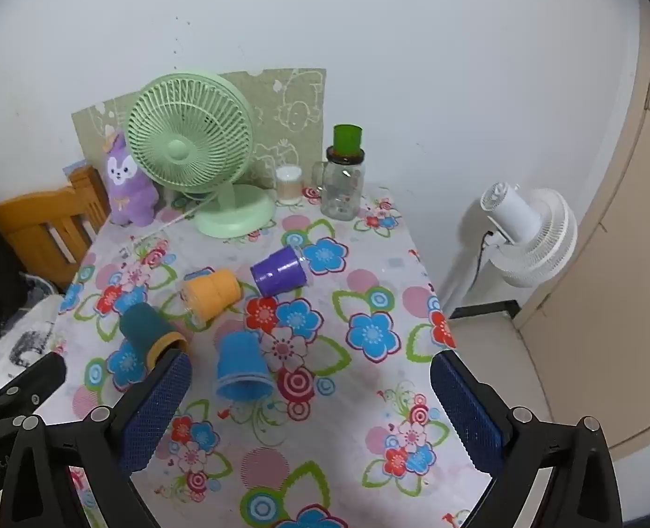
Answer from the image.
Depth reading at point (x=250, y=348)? 327 mm
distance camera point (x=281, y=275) 412 mm
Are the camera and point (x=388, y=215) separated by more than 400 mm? Yes
